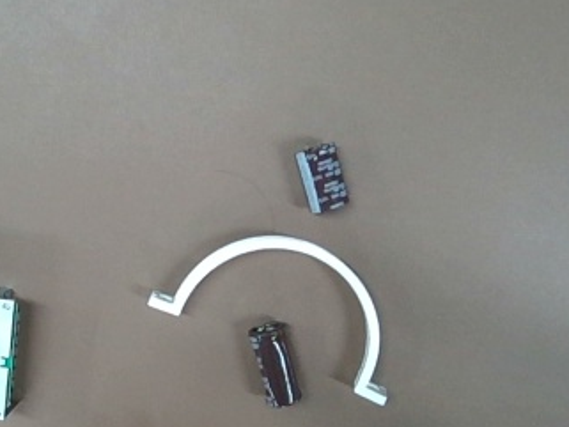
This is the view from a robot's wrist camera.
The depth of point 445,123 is 0.536 meters.
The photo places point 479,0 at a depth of 0.529 meters.
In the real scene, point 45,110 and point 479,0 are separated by 0.329 meters, point to point.
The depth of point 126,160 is 0.524 meters.
